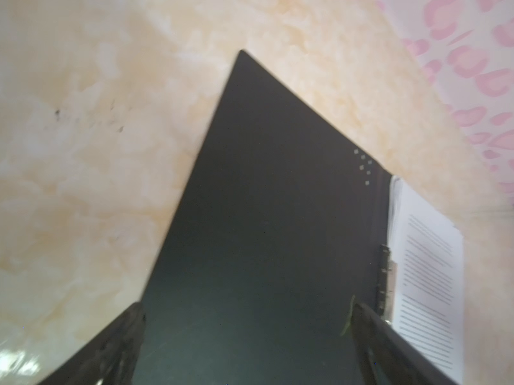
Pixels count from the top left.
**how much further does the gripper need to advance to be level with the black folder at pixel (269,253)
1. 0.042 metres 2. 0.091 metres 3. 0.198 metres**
2

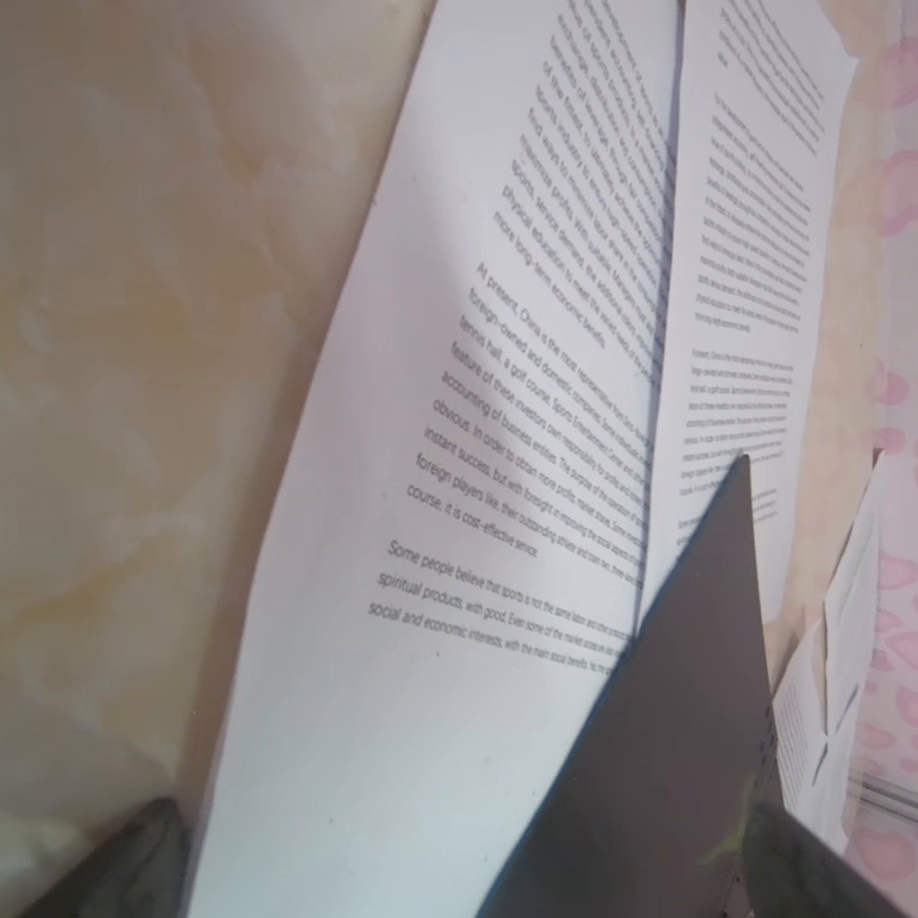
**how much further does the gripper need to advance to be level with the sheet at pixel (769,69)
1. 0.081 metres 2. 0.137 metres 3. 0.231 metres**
3

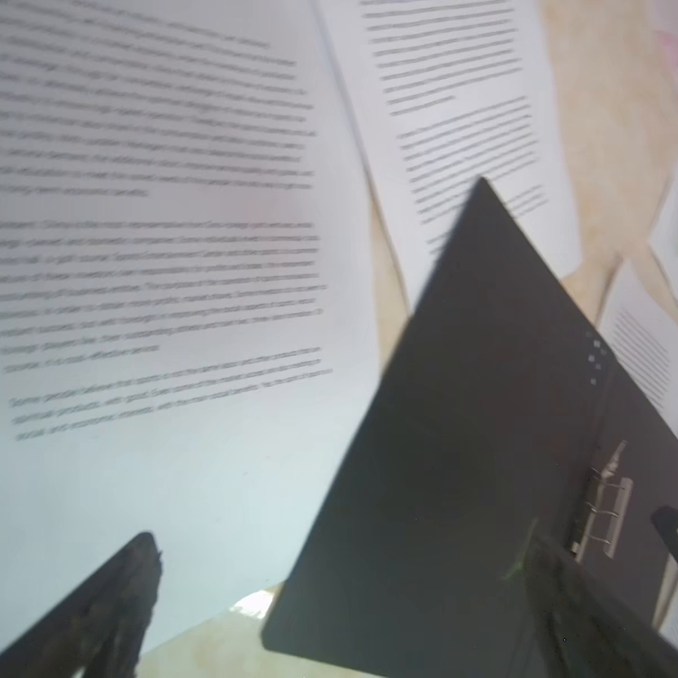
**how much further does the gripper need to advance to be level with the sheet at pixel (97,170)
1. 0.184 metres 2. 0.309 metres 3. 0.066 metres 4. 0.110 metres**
4

